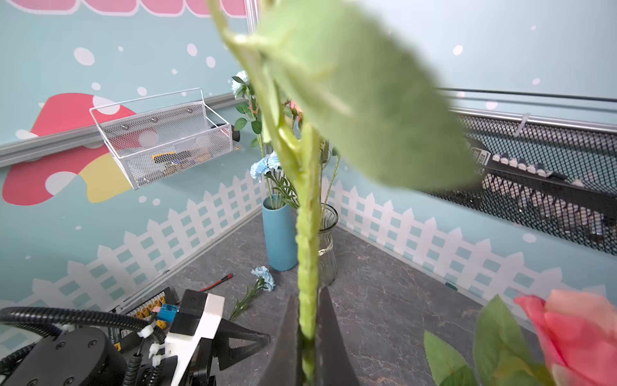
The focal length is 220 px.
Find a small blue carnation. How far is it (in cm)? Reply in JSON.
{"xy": [267, 274], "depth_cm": 59.2}
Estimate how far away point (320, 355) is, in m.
0.062
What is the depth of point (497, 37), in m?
0.388
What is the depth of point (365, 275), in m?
0.640
